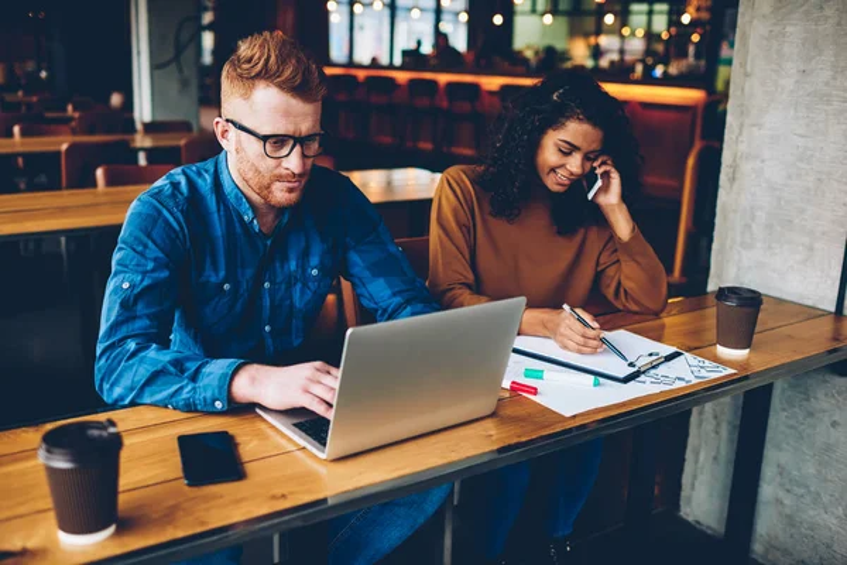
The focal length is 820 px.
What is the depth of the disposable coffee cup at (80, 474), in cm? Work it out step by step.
Opposite edges: (79, 420), (79, 545)
Physical span ≈ 14.9 cm
Apparent span = 545 − 420 = 125 px
Depth = focal length × physical span ÷ apparent span = 820 × 14.9 ÷ 125 = 97.7 cm
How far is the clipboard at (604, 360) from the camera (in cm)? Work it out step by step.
Opposite edges: (512, 352), (676, 350)
Physical span ≈ 34.0 cm
Apparent span = √((676 − 512)² + (352 − 350)²) = 164 px
Depth = focal length × physical span ÷ apparent span = 820 × 34.0 ÷ 164 = 170.0 cm
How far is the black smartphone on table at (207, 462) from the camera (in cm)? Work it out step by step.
Opposite edges: (180, 462), (239, 453)
Physical span ≈ 8.8 cm
Apparent span = √((239 − 180)² + (462 − 453)²) = 60 px
Depth = focal length × physical span ÷ apparent span = 820 × 8.8 ÷ 60 = 120.3 cm
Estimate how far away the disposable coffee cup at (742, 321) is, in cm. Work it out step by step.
Opposite edges: (739, 286), (739, 356)
Physical span ≈ 15.2 cm
Apparent span = 356 − 286 = 70 px
Depth = focal length × physical span ÷ apparent span = 820 × 15.2 ÷ 70 = 178.1 cm
